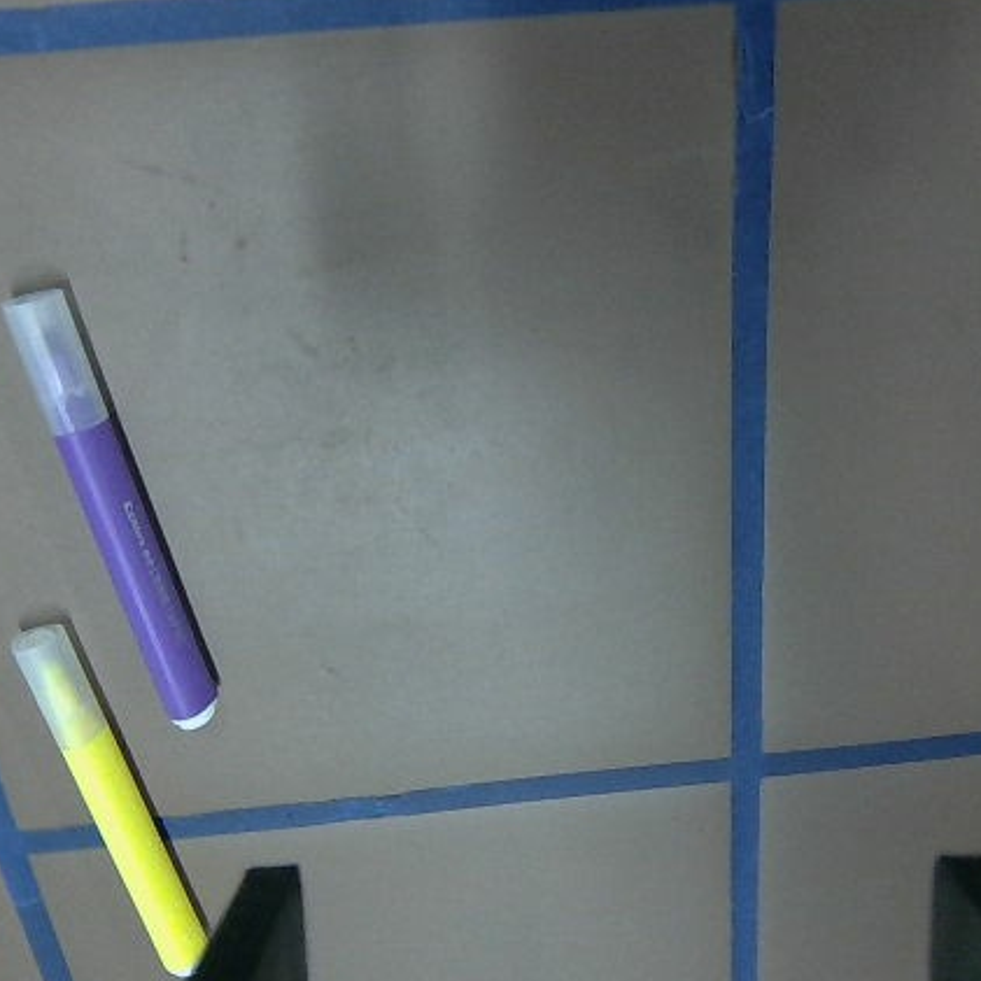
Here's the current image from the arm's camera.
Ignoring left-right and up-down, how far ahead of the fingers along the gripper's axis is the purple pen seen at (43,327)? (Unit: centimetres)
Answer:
12.8 centimetres
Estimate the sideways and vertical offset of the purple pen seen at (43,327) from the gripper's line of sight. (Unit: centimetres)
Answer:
left: 13.8 centimetres, up: 8.8 centimetres
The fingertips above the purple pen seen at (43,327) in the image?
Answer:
no
